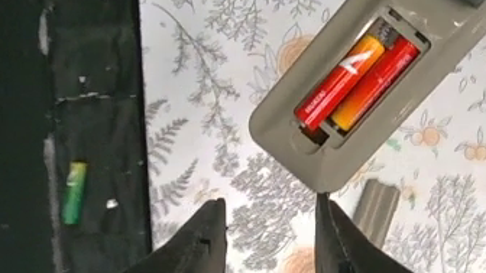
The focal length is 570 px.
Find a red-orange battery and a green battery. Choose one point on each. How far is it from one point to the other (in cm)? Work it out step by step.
Red-orange battery: at (398, 58), depth ~ 21.4 cm
Green battery: at (77, 171), depth ~ 39.4 cm
Difference across the image ~ 19.1 cm
Depth difference = 39.4 - 21.4 = 18.0 cm
Straight-line distance = sqrt(difference across the image**2 + depth difference**2) = sqrt(19.1**2 + 18.0**2) = 26.2 cm
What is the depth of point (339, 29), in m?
0.22
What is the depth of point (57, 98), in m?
0.40
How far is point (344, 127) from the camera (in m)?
0.23
